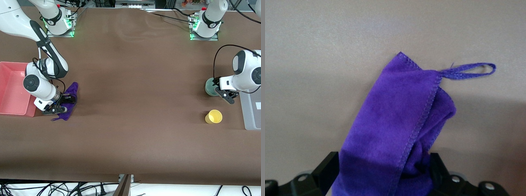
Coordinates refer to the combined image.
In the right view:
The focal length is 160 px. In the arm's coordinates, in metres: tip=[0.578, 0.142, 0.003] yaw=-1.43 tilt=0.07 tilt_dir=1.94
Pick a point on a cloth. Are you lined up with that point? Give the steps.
Cloth: pixel (399, 135)
Going straight down, the gripper lands at: (386, 155)
Offset right in the image ≈ 0.015 m
Offset up in the image ≈ 0.030 m
Image right, in the arm's axes = (cos(yaw), sin(yaw)) = (cos(-1.43), sin(-1.43)) = (0.140, -0.990)
Image up, in the arm's axes = (-sin(yaw), cos(yaw)) = (0.990, 0.140)
Move = offset right * image right + offset up * image up = 0.015 * (0.140, -0.990) + 0.030 * (0.990, 0.140) = (0.032, -0.011) m
Target = tip + move = (0.578, 0.142) + (0.032, -0.011) = (0.610, 0.131) m
Length of the move = sqrt(0.032^2 + (-0.011)^2) = 0.034 m
Lined up (within 0.02 m)? 0.034 >= 0.02, so no
